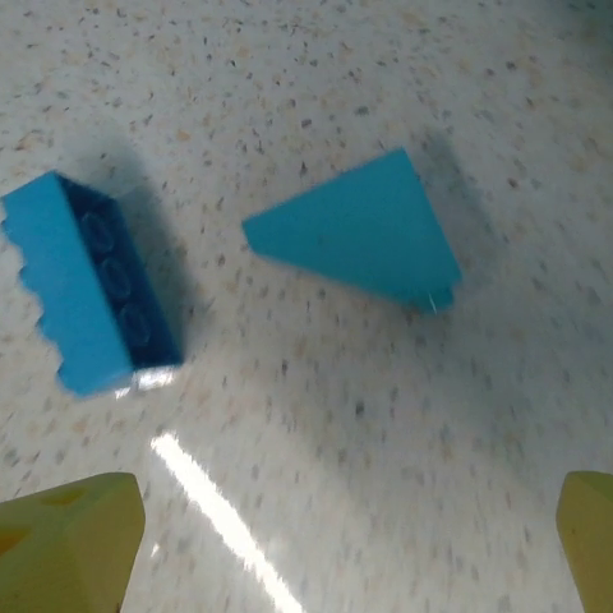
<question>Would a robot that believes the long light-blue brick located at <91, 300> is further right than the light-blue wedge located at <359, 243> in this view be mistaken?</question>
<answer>yes</answer>
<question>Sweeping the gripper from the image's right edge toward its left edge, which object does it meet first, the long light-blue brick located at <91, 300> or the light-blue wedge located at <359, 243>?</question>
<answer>the light-blue wedge</answer>
